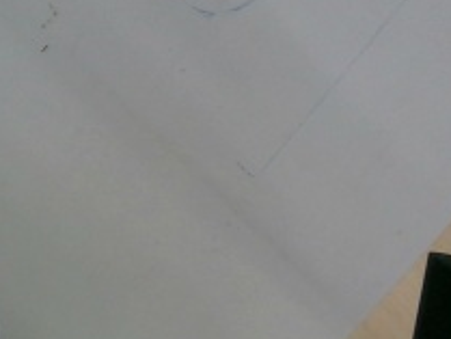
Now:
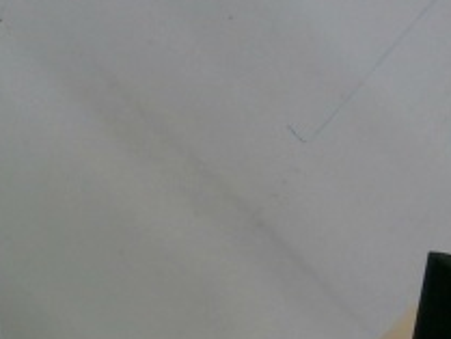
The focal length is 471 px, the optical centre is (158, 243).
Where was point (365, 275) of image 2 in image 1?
[316, 297]
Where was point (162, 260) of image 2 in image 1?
[131, 286]
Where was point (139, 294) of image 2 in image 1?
[111, 318]
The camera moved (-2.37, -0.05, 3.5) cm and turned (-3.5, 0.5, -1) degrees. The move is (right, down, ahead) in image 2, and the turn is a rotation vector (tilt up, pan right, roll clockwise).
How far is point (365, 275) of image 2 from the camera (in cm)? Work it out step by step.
Same point in image 1: (316, 297)
Lens distortion: small
With the camera's turn undone = (316, 297) rotated by (3.5, -0.5, 1) degrees = (310, 271)
Shift in x = 310 - 365 = -55 px
Pixels from centre = 310 - 158 = 152 px
Depth = (focal length * move right - pixels from centre * move ahead) / shift = (471 * (-2.37) - 152 * 3.5) / (-55) = (-1116.27 - 532) / (-55) = -1648.27 / (-55) = 30.0 cm
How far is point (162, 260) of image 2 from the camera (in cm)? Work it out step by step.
Same point in image 1: (131, 286)
Lens distortion: small
With the camera's turn undone = (131, 286) rotated by (3.5, -0.5, 1) degrees = (126, 257)
Shift in x = 126 - 162 = -36 px
Pixels from centre = 126 - 158 = -32 px
Depth = (focal length * move right - pixels from centre * move ahead) / shift = (471 * (-2.37) - (-32) * 3.5) / (-36) = (-1116.27 - (-112)) / (-36) = -1004.27 / (-36) = 27.9 cm
